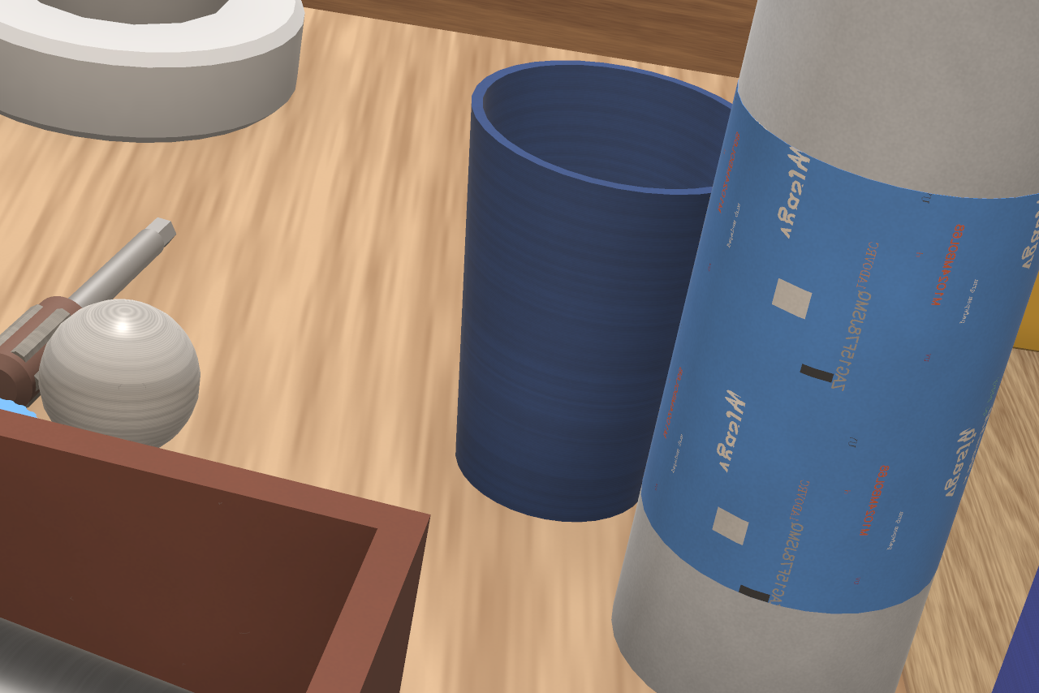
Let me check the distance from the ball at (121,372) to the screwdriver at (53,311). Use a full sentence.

The vector from the ball at (121,372) to the screwdriver at (53,311) has a length of 6.0 centimetres.

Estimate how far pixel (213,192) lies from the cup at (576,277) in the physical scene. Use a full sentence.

distance from the cup at (576,277) to pixel (213,192) is roughly 22.1 centimetres

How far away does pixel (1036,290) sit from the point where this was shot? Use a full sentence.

The camera sees pixel (1036,290) at a depth of 202.3 centimetres.

